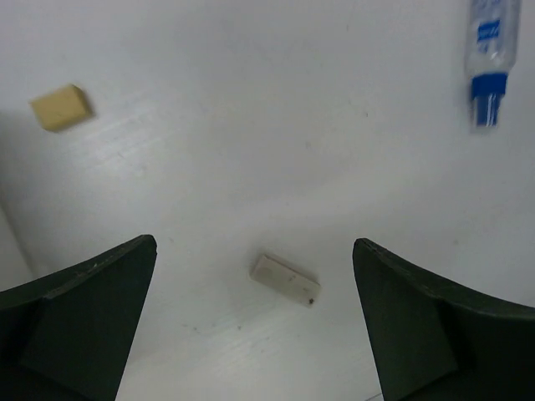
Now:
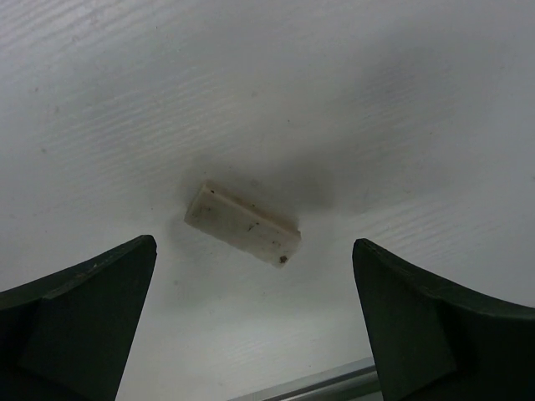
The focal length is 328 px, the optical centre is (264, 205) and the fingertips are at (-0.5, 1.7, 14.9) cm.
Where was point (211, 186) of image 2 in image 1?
[266, 256]
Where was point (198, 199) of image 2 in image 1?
[259, 263]
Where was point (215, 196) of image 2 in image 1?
[269, 261]
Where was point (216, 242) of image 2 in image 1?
[269, 291]
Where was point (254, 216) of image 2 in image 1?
[292, 272]
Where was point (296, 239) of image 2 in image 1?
[318, 286]
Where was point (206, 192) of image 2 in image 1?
[264, 258]
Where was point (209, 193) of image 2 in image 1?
[266, 259]
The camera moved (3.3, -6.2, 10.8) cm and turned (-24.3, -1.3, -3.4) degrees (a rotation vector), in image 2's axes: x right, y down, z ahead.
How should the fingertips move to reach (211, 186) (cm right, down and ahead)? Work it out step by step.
In image 1: (266, 256)
Lens distortion: small
Corrected for the turn = (266, 256) rotated by (24.3, 1.3, 3.4) degrees = (275, 115)
Shift in y = 115 - 186 = -71 px
Pixels from centre = 115 - 205 = -90 px
Depth = (focal length * move down - pixels from centre * move ahead) / shift = (328 * (-6.2) - (-90) * 10.8) / (-71) = (-2033.6 - (-972)) / (-71) = -1061.6 / (-71) = 15.0 cm
Right of the camera = (x - centre x) * depth / focal length = (211 - 264) * 15.0 / 328 = -2.4 cm
Down from the camera = (y - centre y) * depth / focal length = (186 - 205) * 15.0 / 328 = -0.9 cm
Offset = (right, down, depth) - fingertips = (-2.4, -0.9, 15.0) - (-0.5, 1.7, 14.9) = (-1.9, -2.6, 0.1) cm
Is that point where the fingertips would close? no
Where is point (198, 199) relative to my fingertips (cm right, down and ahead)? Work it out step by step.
In image 1: (259, 263)
Lens distortion: small
Corrected for the turn = (259, 263) rotated by (24.3, 1.3, 3.4) degrees = (267, 121)
Shift in y = 121 - 199 = -78 px
Pixels from centre = 121 - 205 = -84 px
Depth = (focal length * move down - pixels from centre * move ahead) / shift = (328 * (-6.2) - (-84) * 10.8) / (-78) = (-2033.6 - (-907.2)) / (-78) = -1126.4 / (-78) = 14.4 cm
Right of the camera = (x - centre x) * depth / focal length = (198 - 264) * 14.4 / 328 = -2.9 cm
Down from the camera = (y - centre y) * depth / focal length = (199 - 205) * 14.4 / 328 = -0.3 cm
Offset = (right, down, depth) - fingertips = (-2.9, -0.3, 14.4) - (-0.5, 1.7, 14.9) = (-2.4, -2.0, -0.5) cm
Is that point where the fingertips would close? maybe
